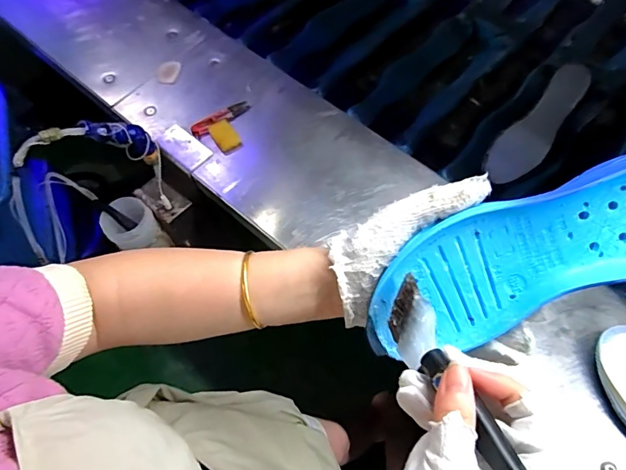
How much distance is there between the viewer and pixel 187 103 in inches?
29.16

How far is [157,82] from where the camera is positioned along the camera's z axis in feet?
2.507

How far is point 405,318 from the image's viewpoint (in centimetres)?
28.5

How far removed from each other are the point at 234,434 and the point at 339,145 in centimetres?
44.3

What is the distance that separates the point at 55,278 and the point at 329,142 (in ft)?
1.516

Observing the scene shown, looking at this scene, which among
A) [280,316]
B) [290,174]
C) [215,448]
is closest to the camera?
[280,316]

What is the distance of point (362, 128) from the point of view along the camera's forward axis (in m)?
0.706

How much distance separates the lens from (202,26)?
2.696 feet

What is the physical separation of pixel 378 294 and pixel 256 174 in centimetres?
40.8

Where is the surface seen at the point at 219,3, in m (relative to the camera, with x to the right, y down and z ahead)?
(-0.194, -0.483, 0.967)

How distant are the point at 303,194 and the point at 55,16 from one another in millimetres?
597

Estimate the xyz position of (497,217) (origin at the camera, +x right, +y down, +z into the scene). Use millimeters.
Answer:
(127, -12, 305)

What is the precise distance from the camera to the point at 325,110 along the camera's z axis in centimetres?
73.0

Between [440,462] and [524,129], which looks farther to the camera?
[524,129]

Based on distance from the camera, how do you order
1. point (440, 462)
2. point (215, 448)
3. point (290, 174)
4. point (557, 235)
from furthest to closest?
point (290, 174)
point (215, 448)
point (557, 235)
point (440, 462)

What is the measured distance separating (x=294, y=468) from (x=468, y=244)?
26.1 centimetres

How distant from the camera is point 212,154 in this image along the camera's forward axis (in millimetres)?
686

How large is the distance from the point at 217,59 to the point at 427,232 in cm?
60.6

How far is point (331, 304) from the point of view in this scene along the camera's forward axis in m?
0.336

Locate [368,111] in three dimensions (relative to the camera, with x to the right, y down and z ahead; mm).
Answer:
(99, -217, 799)

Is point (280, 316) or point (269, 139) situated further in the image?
point (269, 139)

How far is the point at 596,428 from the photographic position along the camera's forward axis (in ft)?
1.611

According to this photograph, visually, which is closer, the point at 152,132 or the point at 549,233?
the point at 549,233
